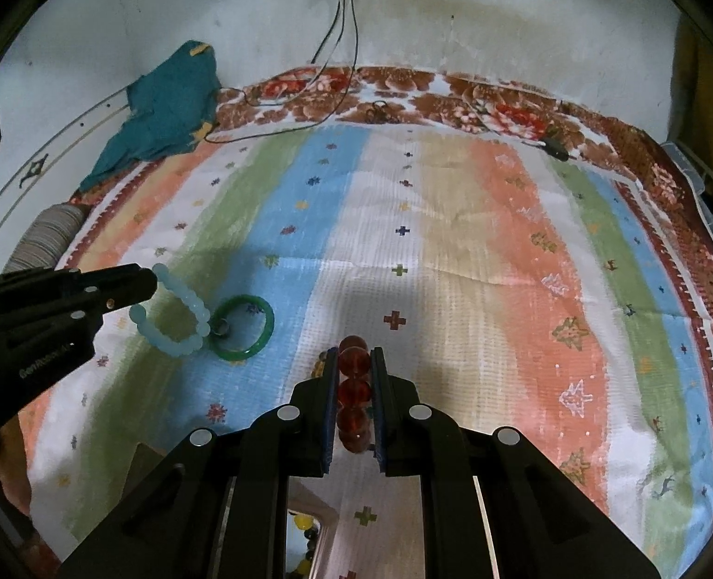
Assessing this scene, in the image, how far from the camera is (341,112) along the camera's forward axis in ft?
1.942

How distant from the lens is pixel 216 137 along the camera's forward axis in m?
0.587

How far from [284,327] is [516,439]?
230mm

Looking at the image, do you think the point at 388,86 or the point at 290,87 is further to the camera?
the point at 290,87

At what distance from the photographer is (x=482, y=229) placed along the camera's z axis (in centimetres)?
32.6

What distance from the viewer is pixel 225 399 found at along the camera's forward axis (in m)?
0.221

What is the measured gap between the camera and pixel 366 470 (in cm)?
18.2

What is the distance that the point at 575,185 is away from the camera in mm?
406

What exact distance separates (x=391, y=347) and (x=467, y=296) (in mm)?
93

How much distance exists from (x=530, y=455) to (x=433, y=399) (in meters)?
0.163

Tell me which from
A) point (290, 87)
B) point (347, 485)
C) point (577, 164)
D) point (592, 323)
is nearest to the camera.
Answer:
point (347, 485)

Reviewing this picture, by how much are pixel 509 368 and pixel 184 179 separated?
61.1 cm

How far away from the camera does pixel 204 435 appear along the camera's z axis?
2.49 inches

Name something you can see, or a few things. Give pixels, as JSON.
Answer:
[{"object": "pale blue bead bracelet", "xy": [179, 315]}, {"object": "green bangle", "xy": [242, 331]}]

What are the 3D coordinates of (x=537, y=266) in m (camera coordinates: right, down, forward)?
(0.212, -0.027, 0.286)

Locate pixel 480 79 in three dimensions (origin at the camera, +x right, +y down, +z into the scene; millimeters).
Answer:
(357, -609, 603)

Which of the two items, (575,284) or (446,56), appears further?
(446,56)

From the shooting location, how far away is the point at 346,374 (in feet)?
0.394
